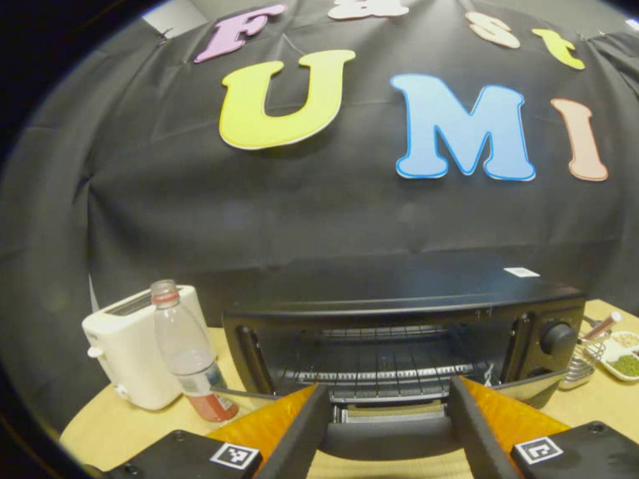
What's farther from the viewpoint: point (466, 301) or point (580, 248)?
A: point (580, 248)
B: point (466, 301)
A
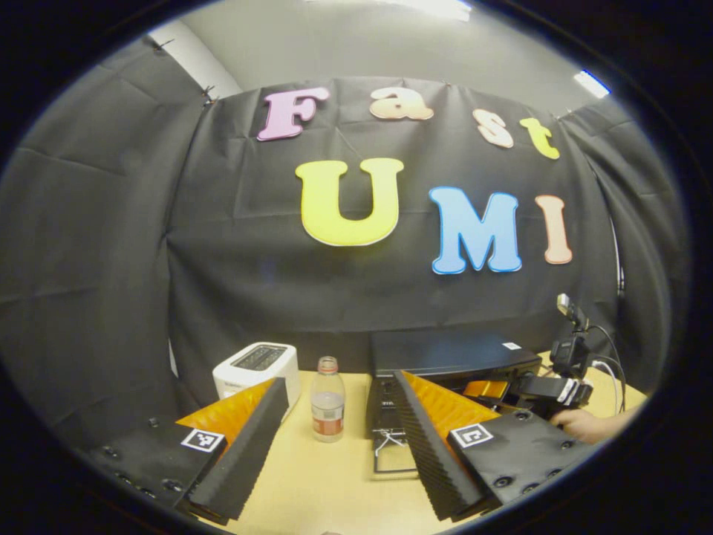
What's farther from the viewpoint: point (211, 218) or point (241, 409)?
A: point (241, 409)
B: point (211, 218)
B
